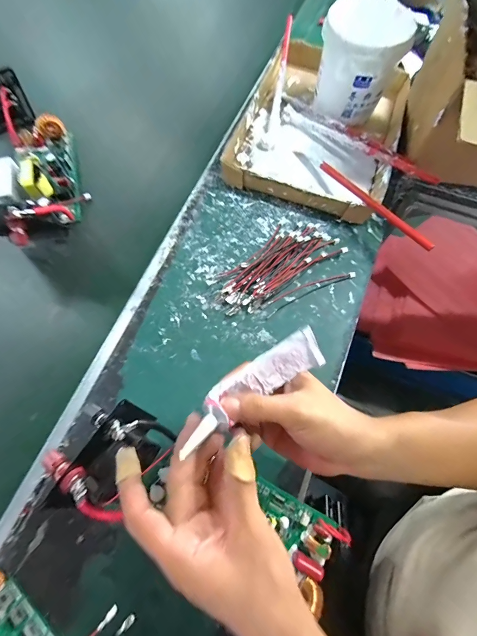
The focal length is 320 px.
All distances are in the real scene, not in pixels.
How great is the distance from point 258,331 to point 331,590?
33.7cm

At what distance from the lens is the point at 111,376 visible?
390 millimetres

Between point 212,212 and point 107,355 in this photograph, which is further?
point 212,212

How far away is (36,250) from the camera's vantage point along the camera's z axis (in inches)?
18.06

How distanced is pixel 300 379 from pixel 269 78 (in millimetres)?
543

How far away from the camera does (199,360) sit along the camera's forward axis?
0.394 m

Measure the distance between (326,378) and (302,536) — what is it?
168 mm

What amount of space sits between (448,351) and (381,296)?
0.733 feet

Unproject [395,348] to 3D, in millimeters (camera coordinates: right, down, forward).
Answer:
(418, 80, 849)

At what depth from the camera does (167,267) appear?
44.3 cm

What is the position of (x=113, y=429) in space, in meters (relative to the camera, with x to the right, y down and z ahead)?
(-0.108, 0.096, 0.275)

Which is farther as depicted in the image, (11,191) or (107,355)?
(11,191)

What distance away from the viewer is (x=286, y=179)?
497mm

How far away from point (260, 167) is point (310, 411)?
405 millimetres

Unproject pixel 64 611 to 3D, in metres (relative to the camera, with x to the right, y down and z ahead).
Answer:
(-0.171, 0.289, 0.314)

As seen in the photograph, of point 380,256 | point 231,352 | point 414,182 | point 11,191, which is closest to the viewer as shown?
point 231,352

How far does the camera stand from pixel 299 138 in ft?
1.716

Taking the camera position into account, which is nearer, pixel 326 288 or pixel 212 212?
pixel 326 288

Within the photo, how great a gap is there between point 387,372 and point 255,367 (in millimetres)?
744

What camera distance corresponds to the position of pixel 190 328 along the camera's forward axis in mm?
408

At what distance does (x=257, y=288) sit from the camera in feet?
1.368

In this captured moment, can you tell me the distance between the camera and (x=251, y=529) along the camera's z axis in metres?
0.200

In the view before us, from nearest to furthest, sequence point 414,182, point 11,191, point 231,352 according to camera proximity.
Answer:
point 231,352 → point 11,191 → point 414,182
